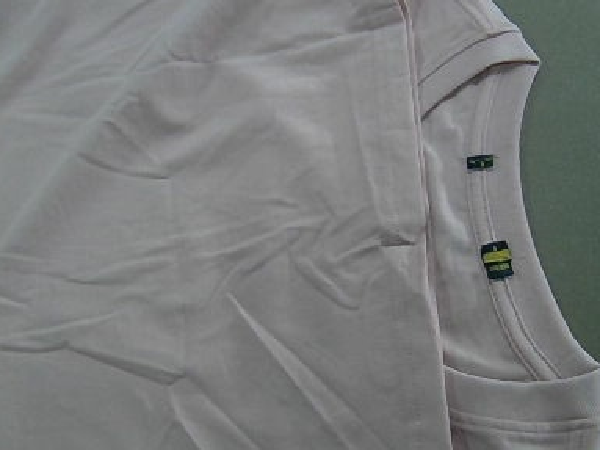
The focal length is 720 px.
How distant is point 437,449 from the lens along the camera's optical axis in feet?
0.977

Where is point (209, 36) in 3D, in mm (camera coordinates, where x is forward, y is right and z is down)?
(435, -53, -110)

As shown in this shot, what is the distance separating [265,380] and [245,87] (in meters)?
0.168

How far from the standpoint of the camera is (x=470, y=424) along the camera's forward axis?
29.8 cm

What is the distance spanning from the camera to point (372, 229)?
1.147ft

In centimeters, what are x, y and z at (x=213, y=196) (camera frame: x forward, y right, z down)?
(38.9, -4.6, -1.5)

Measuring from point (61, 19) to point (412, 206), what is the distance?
280mm

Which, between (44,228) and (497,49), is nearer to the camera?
(497,49)

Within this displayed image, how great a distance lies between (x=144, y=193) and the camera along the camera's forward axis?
405 mm

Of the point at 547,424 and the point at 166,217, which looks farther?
the point at 166,217

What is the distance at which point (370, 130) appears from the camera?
1.220ft

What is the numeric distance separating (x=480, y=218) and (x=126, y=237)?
7.44 inches

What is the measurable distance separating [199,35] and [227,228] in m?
0.130

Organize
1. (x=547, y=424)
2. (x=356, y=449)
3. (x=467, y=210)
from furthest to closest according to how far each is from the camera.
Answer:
(x=467, y=210) → (x=356, y=449) → (x=547, y=424)

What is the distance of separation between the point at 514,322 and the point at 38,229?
269mm

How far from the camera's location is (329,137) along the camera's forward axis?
0.379 metres

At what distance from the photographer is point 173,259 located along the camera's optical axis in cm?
38.2

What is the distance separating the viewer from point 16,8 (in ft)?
1.659

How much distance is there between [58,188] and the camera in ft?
1.400

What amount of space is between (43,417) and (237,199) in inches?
5.90

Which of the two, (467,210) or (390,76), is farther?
(390,76)

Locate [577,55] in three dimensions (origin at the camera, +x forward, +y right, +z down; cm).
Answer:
(35.3, 13.4, -8.1)

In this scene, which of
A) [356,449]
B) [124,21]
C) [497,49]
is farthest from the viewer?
[124,21]
